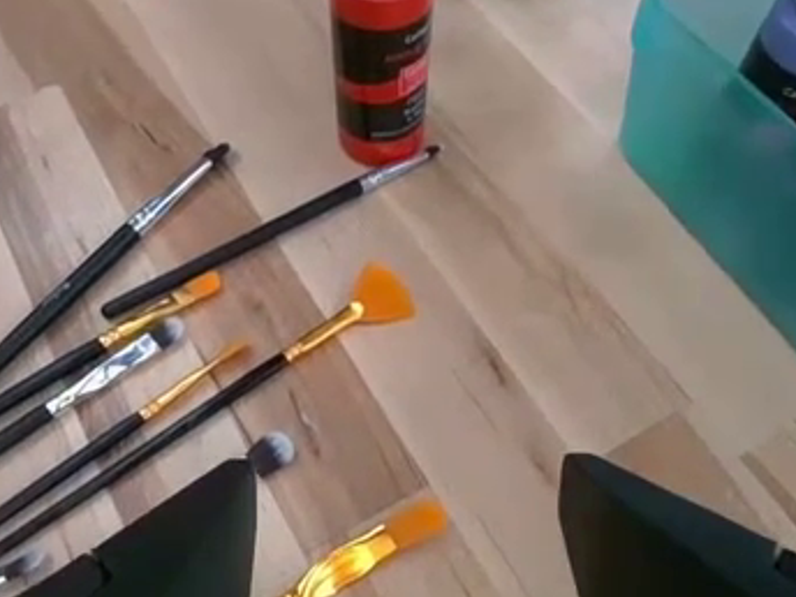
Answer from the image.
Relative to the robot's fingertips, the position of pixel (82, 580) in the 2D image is lower.
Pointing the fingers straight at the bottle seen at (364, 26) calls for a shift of 0.3 inches left and 2.8 inches up.
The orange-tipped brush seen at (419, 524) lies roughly 4.5 inches from the fingertips.
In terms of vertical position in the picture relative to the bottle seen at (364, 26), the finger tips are further down.
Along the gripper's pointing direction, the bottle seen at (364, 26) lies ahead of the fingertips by 6.4 inches.
